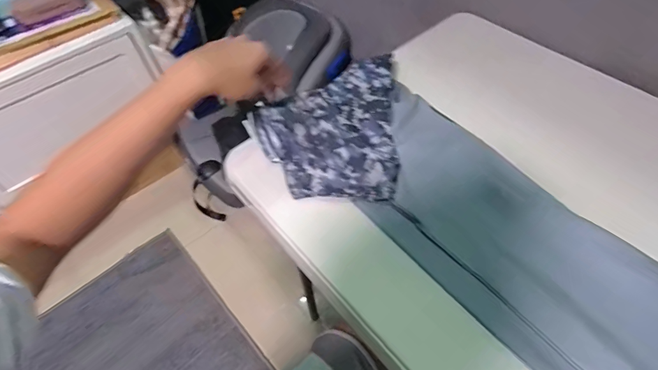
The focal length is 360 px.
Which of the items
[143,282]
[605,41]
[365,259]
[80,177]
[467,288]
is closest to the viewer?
[80,177]

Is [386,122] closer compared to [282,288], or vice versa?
[386,122]

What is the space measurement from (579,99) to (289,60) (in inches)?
28.59

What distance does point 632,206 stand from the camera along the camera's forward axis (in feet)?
1.894

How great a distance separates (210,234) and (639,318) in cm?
121.5

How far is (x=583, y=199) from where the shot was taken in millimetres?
629

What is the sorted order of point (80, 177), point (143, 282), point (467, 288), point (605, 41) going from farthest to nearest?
point (143, 282)
point (605, 41)
point (467, 288)
point (80, 177)

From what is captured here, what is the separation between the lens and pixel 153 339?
112.2 cm

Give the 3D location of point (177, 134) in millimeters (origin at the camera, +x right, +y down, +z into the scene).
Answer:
(-523, -173, 1257)

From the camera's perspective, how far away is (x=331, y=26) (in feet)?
3.464

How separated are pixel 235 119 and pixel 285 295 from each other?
2.203 feet

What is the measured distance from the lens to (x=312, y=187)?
49.6 cm

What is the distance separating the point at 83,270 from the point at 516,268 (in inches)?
52.31

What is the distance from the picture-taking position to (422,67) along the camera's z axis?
0.739 m

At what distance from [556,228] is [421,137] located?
0.210 metres

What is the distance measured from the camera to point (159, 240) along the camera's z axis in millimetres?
1307

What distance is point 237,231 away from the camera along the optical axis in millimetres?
1331

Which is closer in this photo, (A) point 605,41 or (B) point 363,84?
(B) point 363,84

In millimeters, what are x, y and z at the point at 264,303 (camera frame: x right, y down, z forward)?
(-209, 388, 1188)

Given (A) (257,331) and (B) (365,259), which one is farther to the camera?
(A) (257,331)

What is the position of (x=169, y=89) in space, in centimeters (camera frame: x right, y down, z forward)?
(-17.0, -10.1, 38.7)

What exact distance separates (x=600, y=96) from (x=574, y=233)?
1.014 feet

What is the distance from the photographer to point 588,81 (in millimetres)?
625
